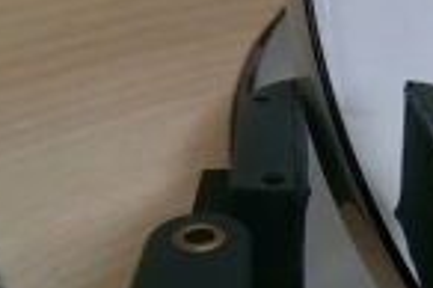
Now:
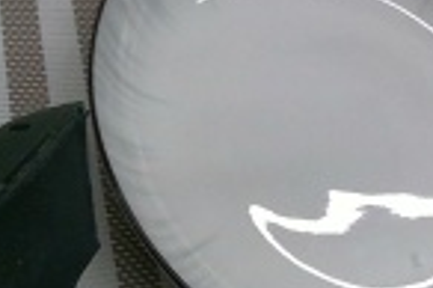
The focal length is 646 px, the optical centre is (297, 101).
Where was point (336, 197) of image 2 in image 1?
out of view
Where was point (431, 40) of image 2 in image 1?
out of view
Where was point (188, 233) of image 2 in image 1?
out of view
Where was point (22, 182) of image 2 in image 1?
on the gripper
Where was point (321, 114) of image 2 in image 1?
out of view
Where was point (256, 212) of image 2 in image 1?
out of view
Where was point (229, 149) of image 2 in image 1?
out of view
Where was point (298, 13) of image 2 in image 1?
out of view
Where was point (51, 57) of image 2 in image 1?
out of view
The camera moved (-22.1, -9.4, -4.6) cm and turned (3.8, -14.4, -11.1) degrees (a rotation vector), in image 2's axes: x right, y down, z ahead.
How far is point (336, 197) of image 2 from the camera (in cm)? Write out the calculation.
Same point in image 1: out of view, so can't triangulate
Depth by eye ≈ 21.1 cm
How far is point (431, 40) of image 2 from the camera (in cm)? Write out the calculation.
Same point in image 1: out of view, so can't triangulate
Depth by eye ≈ 25.2 cm
